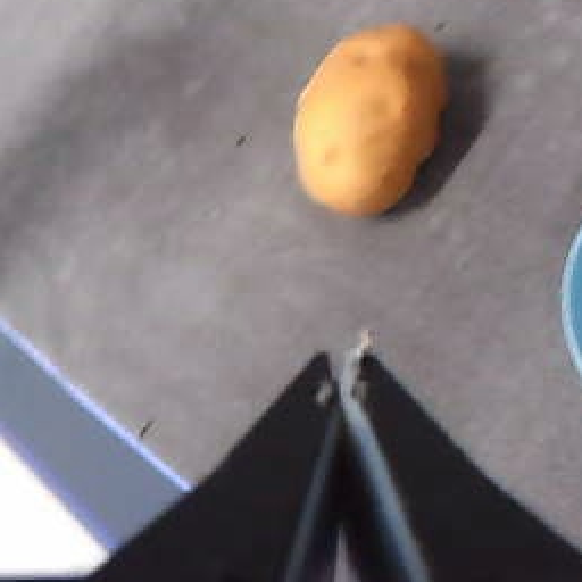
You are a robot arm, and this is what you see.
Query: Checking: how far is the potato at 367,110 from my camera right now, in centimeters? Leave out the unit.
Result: 44.9
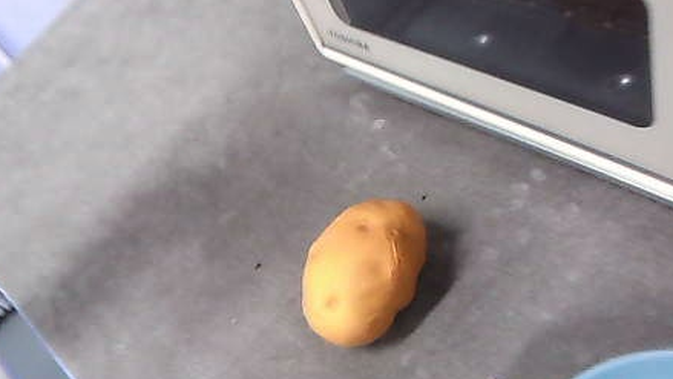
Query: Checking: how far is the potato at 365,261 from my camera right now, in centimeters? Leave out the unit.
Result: 38.5
